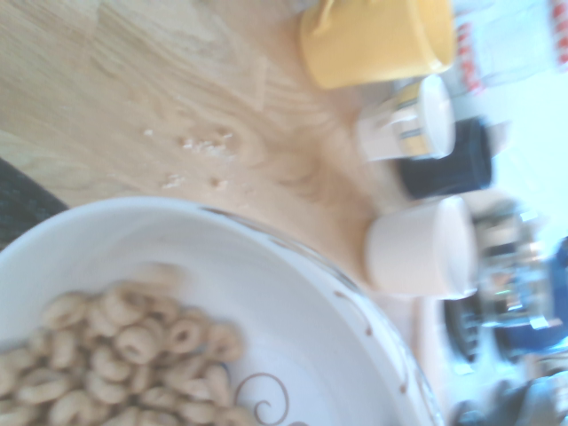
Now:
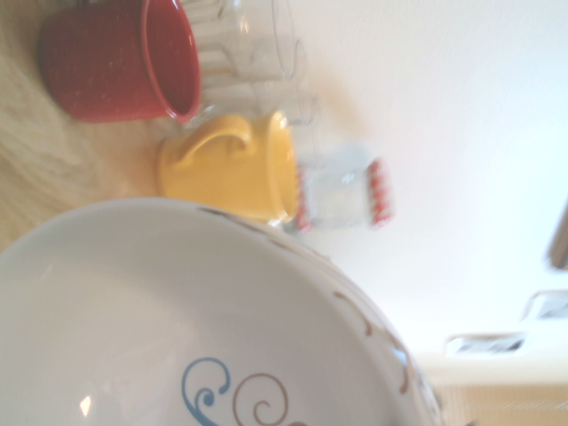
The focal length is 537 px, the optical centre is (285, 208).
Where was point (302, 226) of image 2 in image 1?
[472, 87]
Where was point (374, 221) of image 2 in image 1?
[559, 61]
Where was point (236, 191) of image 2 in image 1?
[379, 45]
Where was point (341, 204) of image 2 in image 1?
[518, 51]
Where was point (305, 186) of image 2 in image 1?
[473, 39]
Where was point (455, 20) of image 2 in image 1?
out of view
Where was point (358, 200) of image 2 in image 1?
[540, 41]
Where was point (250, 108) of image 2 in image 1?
out of view
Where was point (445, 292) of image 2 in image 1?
out of view
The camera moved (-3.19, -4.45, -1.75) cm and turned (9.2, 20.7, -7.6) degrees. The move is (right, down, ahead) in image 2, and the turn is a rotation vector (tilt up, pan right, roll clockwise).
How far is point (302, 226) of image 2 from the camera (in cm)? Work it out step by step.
Same point in image 1: (472, 87)
Lens distortion: small
With the camera's turn undone = (472, 87) rotated by (-9.2, -20.7, 7.6) degrees = (277, 191)
Shift in y = 191 - 226 = -35 px
Pixels from centre = 191 - 208 = -17 px
Depth = (focal length * move down - pixels from centre * move ahead) / shift = (537 * (-4.45) - (-17) * (-1.75)) / (-35) = (-2389.65 - 29.75) / (-35) = -2419.4 / (-35) = 69.1 cm
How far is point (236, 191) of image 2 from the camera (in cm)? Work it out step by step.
Same point in image 1: (379, 45)
Lens distortion: small
With the camera's turn undone = (379, 45) rotated by (-9.2, -20.7, 7.6) degrees = (198, 137)
Shift in y = 137 - 191 = -54 px
Pixels from centre = 137 - 208 = -71 px
Depth = (focal length * move down - pixels from centre * move ahead) / shift = (537 * (-4.45) - (-71) * (-1.75)) / (-54) = (-2389.65 - 124.25) / (-54) = -2513.9 / (-54) = 46.6 cm
